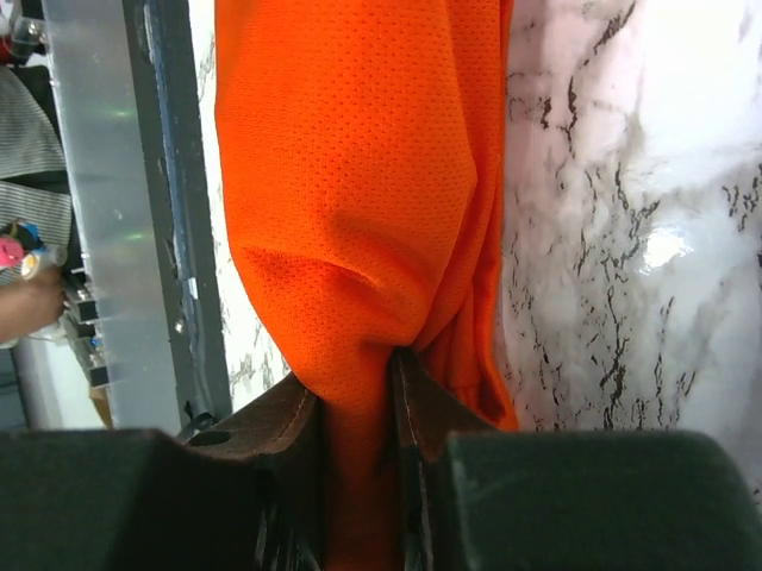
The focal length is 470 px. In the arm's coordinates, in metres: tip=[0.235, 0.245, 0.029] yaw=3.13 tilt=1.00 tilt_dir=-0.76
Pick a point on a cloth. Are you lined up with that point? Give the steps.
Cloth: at (361, 121)
Spot straight below the gripper: (412, 333)
Offset right in the picture ~ 0.035 m (measured parallel to the ground, though from here the point appears left of the landing spot)
Offset up in the picture ~ 0.064 m
Picture right, in the arm's axes = (cos(yaw), sin(yaw)) = (cos(3.13), sin(3.13)) = (-1.000, 0.012)
Picture up, in the arm's axes = (-sin(yaw), cos(yaw)) = (-0.012, -1.000)
Move = offset right * picture right + offset up * picture up = 0.035 * (-1.000, 0.012) + 0.064 * (-0.012, -1.000) = (-0.036, -0.064) m
New position = tip + move = (0.235, 0.245) + (-0.036, -0.064) = (0.199, 0.181) m
Length of the move = sqrt((-0.036)**2 + (-0.064)**2) = 0.073 m
Lined up (within 0.02 m)? 0.073 >= 0.02, so no
